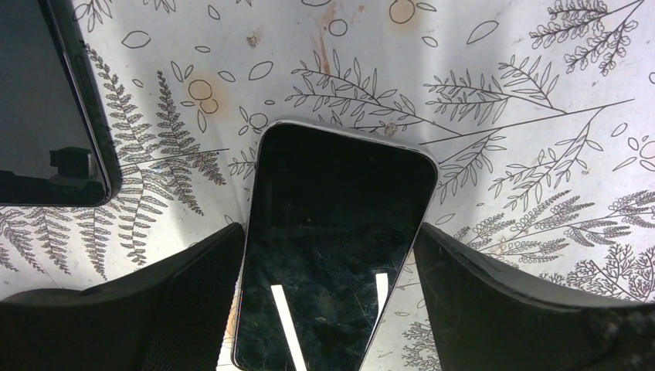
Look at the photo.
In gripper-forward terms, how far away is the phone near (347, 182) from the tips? 0.6 cm
